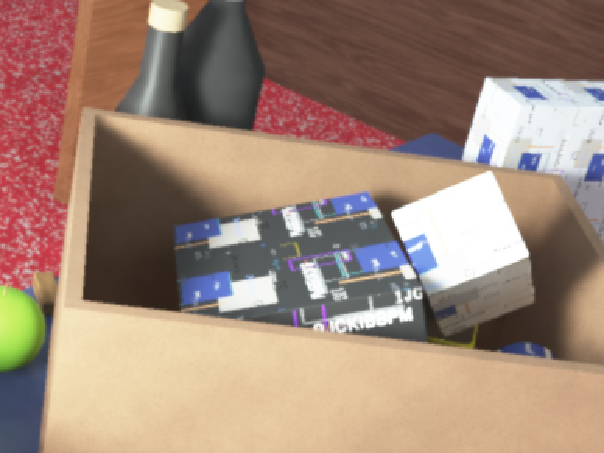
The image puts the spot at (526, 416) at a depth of 34 inches.
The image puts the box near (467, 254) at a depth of 36 inches.
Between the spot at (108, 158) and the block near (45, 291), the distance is 7 inches.
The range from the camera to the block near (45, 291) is 46 inches.
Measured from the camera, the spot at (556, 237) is 43 inches away.
